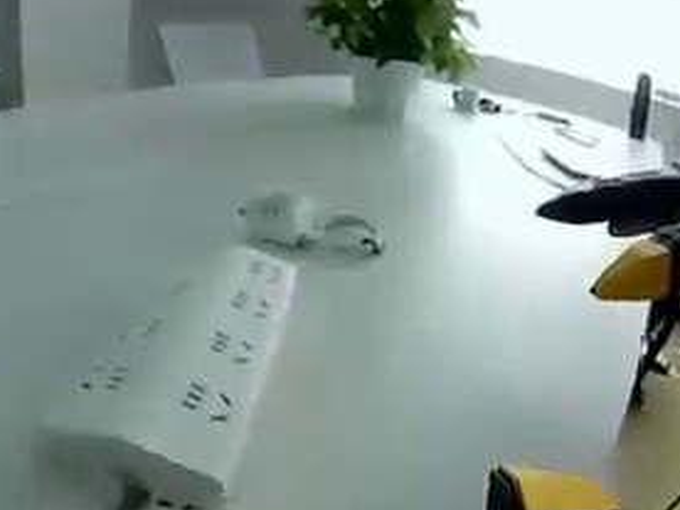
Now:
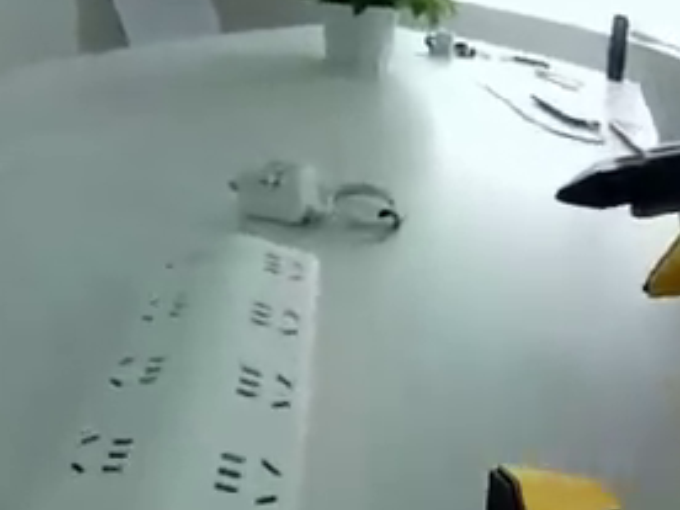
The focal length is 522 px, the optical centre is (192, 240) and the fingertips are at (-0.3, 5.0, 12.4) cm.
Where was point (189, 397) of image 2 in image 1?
[174, 347]
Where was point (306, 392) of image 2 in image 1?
[266, 359]
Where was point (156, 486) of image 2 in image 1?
[140, 398]
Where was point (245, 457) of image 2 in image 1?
[207, 388]
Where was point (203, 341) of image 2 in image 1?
[191, 313]
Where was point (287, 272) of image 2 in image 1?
[266, 274]
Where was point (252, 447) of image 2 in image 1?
[214, 383]
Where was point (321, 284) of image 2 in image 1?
[295, 286]
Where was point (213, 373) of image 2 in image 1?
[194, 334]
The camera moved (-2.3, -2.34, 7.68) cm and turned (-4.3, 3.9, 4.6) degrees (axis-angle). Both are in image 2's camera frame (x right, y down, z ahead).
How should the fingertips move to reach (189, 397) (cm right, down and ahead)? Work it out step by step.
Same point in image 1: (174, 347)
Lens distortion: small
Without the rotation = (174, 347) rotated by (4.3, -3.9, -4.6) degrees = (146, 310)
Shift in y = 310 - 397 = -87 px
Pixels from centre = 310 - 240 = 70 px
Depth = (focal length · move down - pixels from centre · move ahead) / shift = (522 · (-2.34) - 70 · 7.68) / (-87) = (-1221.48 - 537.6) / (-87) = -1759.08 / (-87) = 20.2 cm
Right of the camera ≈ -0.1 cm
Down from the camera ≈ 6.3 cm
Offset = (right, down, depth) - fingertips = (-0.1, 6.3, 20.2) - (-0.3, 5.0, 12.4) = (0.2, 1.3, 7.8) cm
Between the fingers? no
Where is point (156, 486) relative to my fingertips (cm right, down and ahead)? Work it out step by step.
Same point in image 1: (140, 398)
Lens distortion: too large to triangulate
Depth ≈ 15.8 cm
Right of the camera ≈ -1.2 cm
Down from the camera ≈ 8.1 cm
Offset = (right, down, depth) - fingertips = (-1.2, 8.1, 15.8) - (-0.3, 5.0, 12.4) = (-0.9, 3.1, 3.4) cm
Between the fingers? no
